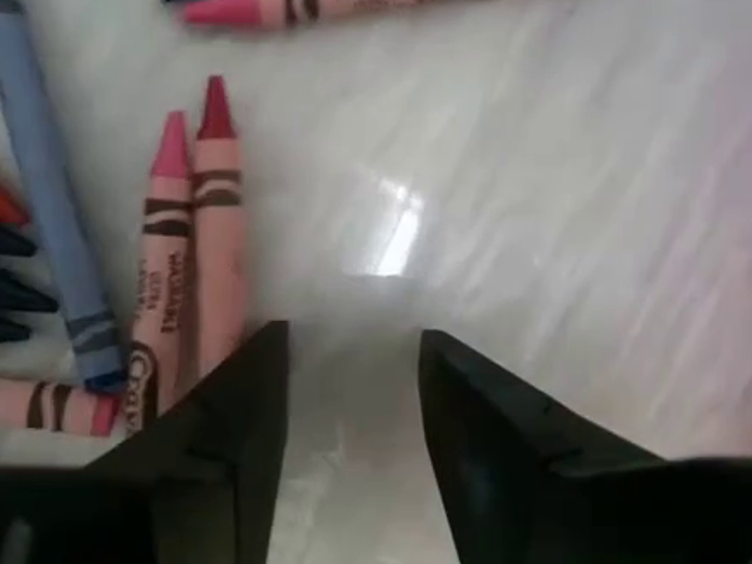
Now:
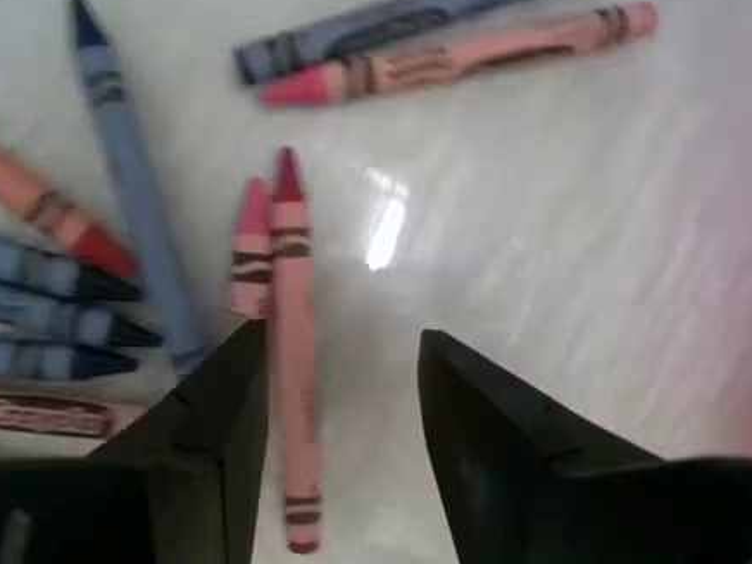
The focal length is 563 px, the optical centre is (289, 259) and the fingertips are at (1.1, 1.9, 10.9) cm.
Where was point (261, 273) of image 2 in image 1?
[178, 224]
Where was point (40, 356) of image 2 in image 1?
out of view
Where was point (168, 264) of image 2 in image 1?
[65, 212]
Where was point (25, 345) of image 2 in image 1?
out of view
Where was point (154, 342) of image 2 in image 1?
[47, 306]
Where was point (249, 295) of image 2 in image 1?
[162, 251]
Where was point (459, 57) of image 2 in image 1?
out of view
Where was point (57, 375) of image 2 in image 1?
out of view
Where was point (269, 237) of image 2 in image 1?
[190, 181]
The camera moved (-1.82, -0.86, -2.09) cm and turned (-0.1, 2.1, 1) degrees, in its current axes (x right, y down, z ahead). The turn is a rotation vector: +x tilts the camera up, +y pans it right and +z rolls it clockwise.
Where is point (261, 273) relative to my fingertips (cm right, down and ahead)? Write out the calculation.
In image 1: (178, 224)
Lens distortion: small
Corrected for the turn = (178, 224) rotated by (0.1, -2.1, -1) degrees = (156, 225)
Shift in x = 156 - 261 = -105 px
Pixels from centre = 156 - 289 = -133 px
Depth = (focal length * move right - pixels from centre * move ahead) / shift = (563 * (-1.82) - (-133) * (-2.09)) / (-105) = (-1024.66 - 277.97) / (-105) = -1302.63 / (-105) = 12.4 cm
Right of the camera = (x - centre x) * depth / focal length = (261 - 289) * 12.4 / 563 = -0.6 cm
Down from the camera = (y - centre y) * depth / focal length = (273 - 259) * 12.4 / 563 = 0.3 cm
From the fingertips = (right, down, depth) - fingertips = (-0.6, 0.3, 12.4) - (1.1, 1.9, 10.9) = (-1.7, -1.6, 1.5) cm
Would closing now pinch that exact spot? no
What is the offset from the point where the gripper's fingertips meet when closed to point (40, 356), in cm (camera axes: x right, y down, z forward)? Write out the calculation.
In image 1: out of view, so can't triangulate
Depth ~ 11.1 cm
Right of the camera = (x - centre x) * depth / focal length = (40 - 289) * 11.1 / 563 = -4.9 cm
Down from the camera = (y - centre y) * depth / focal length = (356 - 259) * 11.1 / 563 = 1.9 cm
From the fingertips = (right, down, depth) - fingertips = (-4.9, 1.9, 11.1) - (1.1, 1.9, 10.9) = (-6.0, 0.0, 0.2) cm
Would closing now pinch that exact spot? no
